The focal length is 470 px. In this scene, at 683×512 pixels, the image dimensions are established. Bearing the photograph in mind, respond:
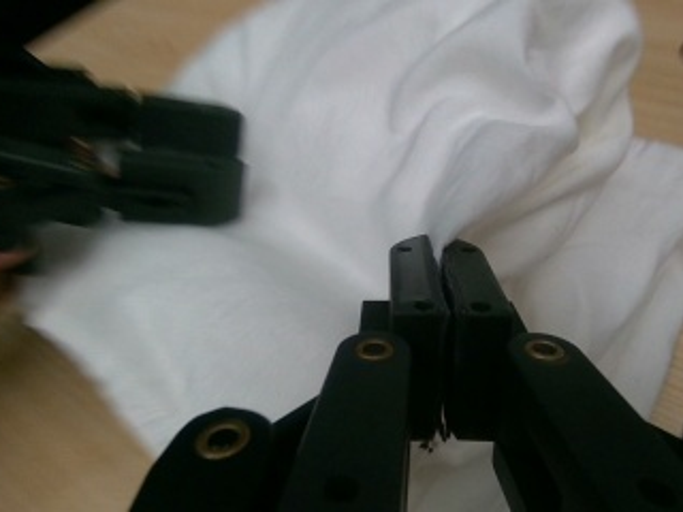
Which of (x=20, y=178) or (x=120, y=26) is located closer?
(x=20, y=178)

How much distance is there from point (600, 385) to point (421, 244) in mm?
54

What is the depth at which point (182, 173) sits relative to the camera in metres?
0.15

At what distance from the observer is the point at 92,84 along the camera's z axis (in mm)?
190

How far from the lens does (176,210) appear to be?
0.514 ft

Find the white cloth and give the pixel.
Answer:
[383, 137]

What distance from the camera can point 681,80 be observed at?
0.24 m

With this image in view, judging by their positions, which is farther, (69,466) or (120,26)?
(120,26)

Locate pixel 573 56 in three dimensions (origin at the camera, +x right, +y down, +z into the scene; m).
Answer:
(0.085, -0.073, 0.162)

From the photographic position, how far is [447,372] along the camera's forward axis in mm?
81

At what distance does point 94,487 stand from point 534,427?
0.631ft

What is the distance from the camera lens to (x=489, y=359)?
0.07 metres

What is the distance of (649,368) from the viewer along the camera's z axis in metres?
0.16

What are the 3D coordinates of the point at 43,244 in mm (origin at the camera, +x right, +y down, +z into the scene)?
(-122, -5, 202)

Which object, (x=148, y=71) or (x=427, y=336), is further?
(x=148, y=71)

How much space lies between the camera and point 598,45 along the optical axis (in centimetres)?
16.0

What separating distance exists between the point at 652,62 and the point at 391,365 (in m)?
0.29

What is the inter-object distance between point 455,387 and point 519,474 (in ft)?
0.05
